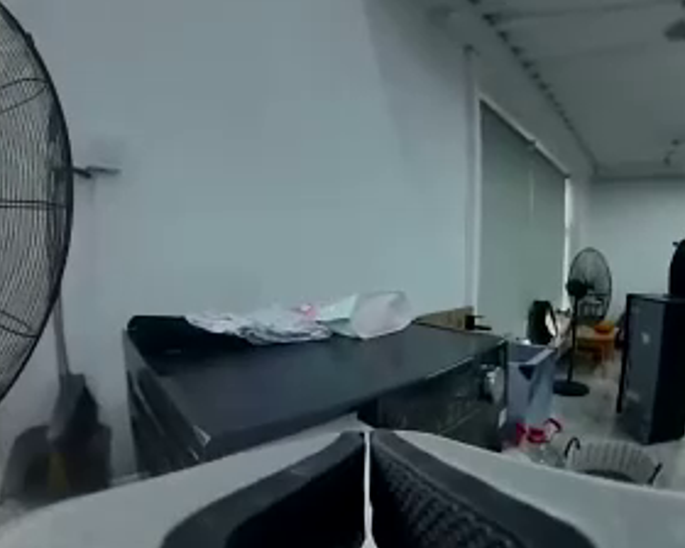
<question>How far is the point at (294, 319) from me, looking through this camera? Give it in m. Leave out the unit.</question>
<answer>0.727</answer>
<question>What's the camera's distance to the point at (603, 448)? Give it in m. Leave out the unit.</question>
<answer>1.318</answer>
<question>Which of the two, the point at (647, 233) or the point at (294, 402), is further from the camera?</question>
<answer>point at (647, 233)</answer>
<question>What's the range from the camera to the point at (253, 64)? Give it in m. Leave out the unit.</question>
<answer>1.091</answer>
<question>Tell me the distance between the camera and the point at (59, 360). Give it in m. Leave out the unit.</question>
<answer>0.756</answer>
<question>What distance separates the point at (311, 233) from the camera? Give it in m. Leave out the unit.</question>
<answer>1.321</answer>
